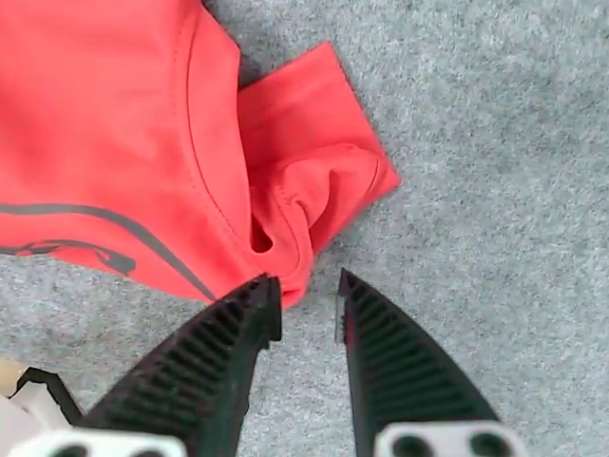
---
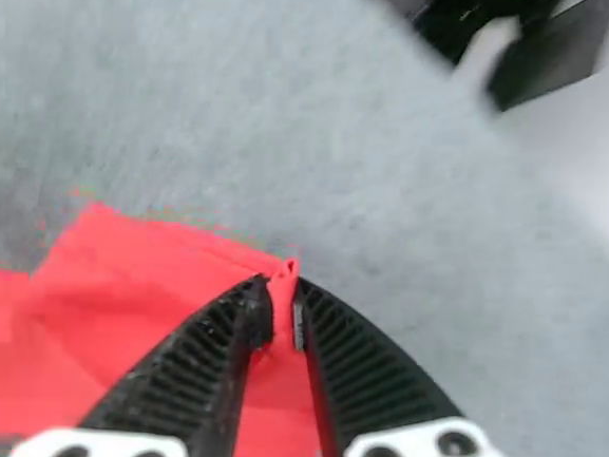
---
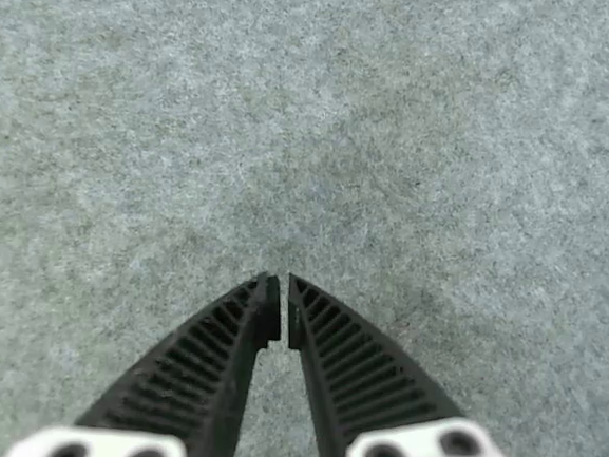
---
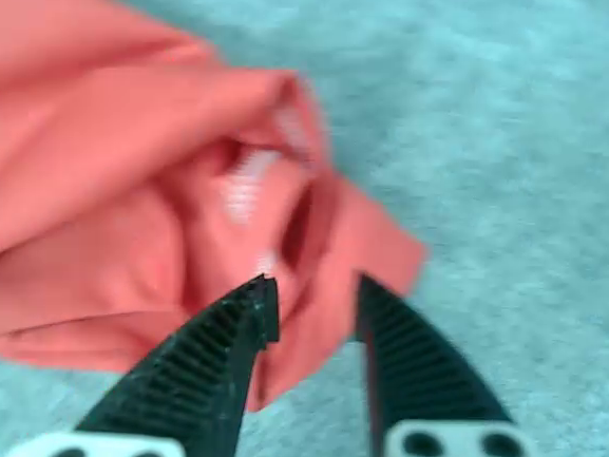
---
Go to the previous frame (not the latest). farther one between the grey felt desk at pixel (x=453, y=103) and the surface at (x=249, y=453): The grey felt desk at pixel (x=453, y=103)
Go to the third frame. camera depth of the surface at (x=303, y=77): 8.0 inches
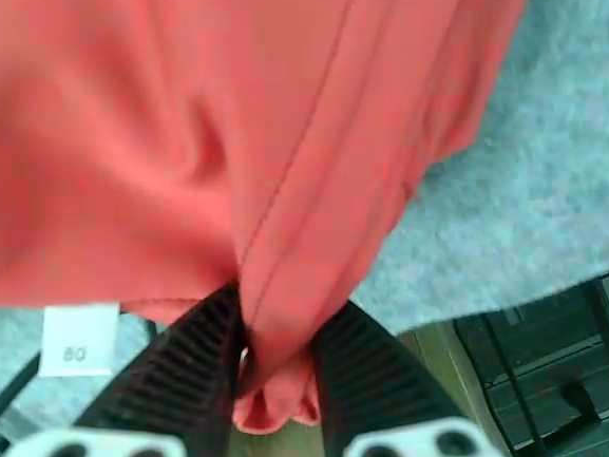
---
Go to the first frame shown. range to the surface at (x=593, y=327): 10.9 inches
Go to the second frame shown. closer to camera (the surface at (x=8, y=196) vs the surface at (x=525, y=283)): The surface at (x=8, y=196)
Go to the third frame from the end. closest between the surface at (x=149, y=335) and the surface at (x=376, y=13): The surface at (x=149, y=335)
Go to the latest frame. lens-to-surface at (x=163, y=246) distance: 4.7 inches
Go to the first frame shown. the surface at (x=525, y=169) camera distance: 9.2 inches
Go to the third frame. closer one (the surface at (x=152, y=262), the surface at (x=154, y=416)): The surface at (x=154, y=416)
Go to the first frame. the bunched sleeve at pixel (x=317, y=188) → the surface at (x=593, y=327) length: 7.6 inches
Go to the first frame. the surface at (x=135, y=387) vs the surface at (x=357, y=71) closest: The surface at (x=135, y=387)
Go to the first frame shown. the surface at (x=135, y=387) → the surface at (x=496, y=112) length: 7.8 inches
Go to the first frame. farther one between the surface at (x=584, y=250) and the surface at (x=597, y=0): The surface at (x=584, y=250)
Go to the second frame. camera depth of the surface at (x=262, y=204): 12.6 inches
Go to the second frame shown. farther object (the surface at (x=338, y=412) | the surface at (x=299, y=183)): The surface at (x=299, y=183)
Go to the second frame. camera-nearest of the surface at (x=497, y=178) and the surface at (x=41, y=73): The surface at (x=41, y=73)
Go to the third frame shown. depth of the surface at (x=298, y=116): 7.8 inches
